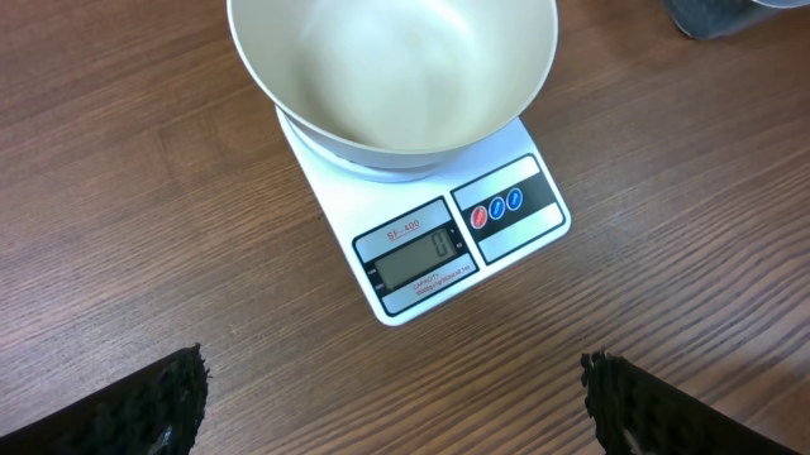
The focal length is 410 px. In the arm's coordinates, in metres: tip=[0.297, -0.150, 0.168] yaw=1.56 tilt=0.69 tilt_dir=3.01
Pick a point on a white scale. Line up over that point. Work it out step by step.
White scale: at (437, 229)
Going straight down, the gripper lands at: (376, 342)
Gap right in the image ≈ 0.037 m
Gap up in the image ≈ 0.072 m
Image right, in the arm's axes = (cos(yaw), sin(yaw)) = (cos(1.56), sin(1.56)) = (0.011, 1.000)
Image up, in the arm's axes = (-sin(yaw), cos(yaw)) = (-1.000, 0.011)
Move = gap right · image right + gap up · image up = 0.037 · (0.011, 1.000) + 0.072 · (-1.000, 0.011) = (-0.072, 0.038) m
Target = tip + move = (0.297, -0.150) + (-0.072, 0.038) = (0.225, -0.112) m
Distance to move = √((-0.072)² + 0.038²) = 0.081 m
Lined up to begin with (within 0.02 m)? 0.081 ≥ 0.02, so no
